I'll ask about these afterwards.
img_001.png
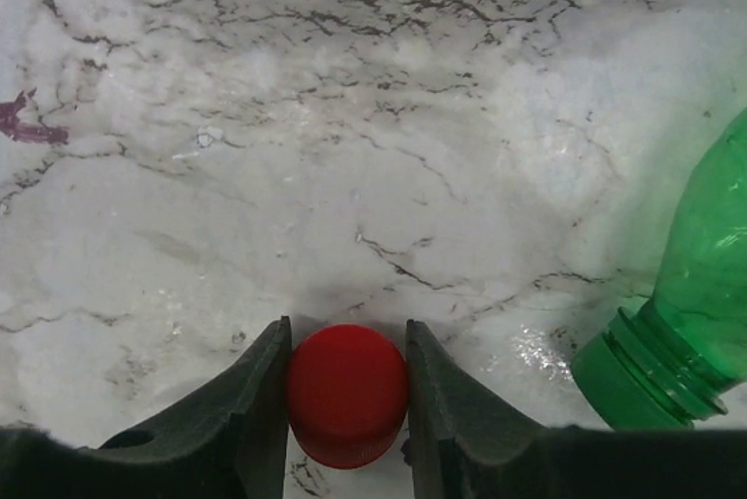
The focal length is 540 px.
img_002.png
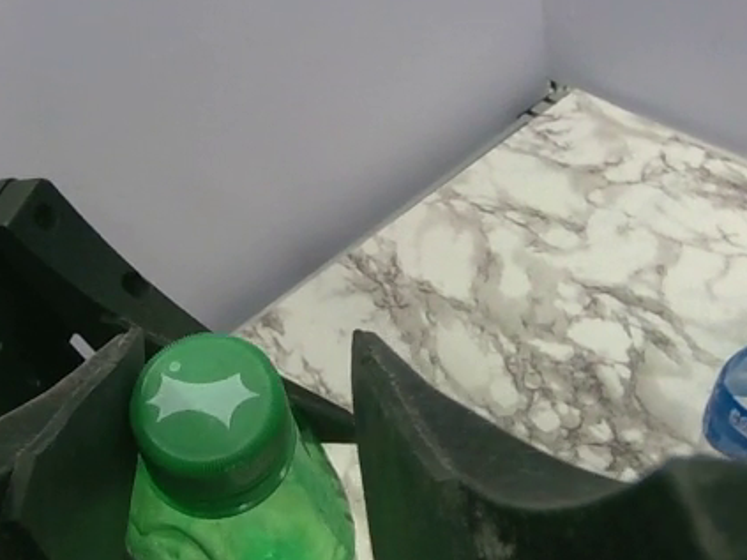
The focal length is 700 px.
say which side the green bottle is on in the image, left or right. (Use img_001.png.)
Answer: Right.
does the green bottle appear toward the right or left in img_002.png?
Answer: Left.
